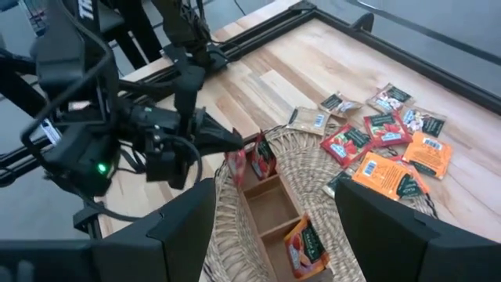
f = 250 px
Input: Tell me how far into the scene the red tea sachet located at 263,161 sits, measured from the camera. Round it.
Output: 42 cm
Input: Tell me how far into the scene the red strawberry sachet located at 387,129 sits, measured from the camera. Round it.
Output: 48 cm
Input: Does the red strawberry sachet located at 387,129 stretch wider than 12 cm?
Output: no
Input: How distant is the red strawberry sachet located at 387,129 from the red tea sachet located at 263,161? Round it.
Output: 25 cm
